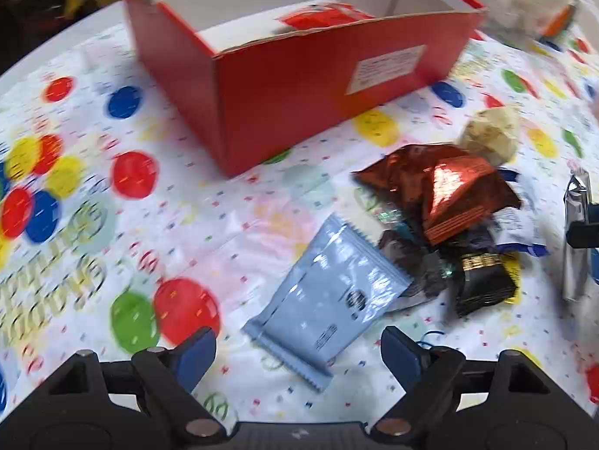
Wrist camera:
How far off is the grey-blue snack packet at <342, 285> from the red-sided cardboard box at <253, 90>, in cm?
Going straight from the red-sided cardboard box at <253, 90> to the grey-blue snack packet at <342, 285> covers 11.8 cm.

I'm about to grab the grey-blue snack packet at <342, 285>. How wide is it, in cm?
The width across the grey-blue snack packet at <342, 285> works out to 5.4 cm.

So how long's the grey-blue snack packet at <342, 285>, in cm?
In real life, the grey-blue snack packet at <342, 285> is about 8.4 cm long.

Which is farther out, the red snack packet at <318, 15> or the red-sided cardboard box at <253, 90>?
For the red snack packet at <318, 15> versus the red-sided cardboard box at <253, 90>, the deeper object is the red snack packet.

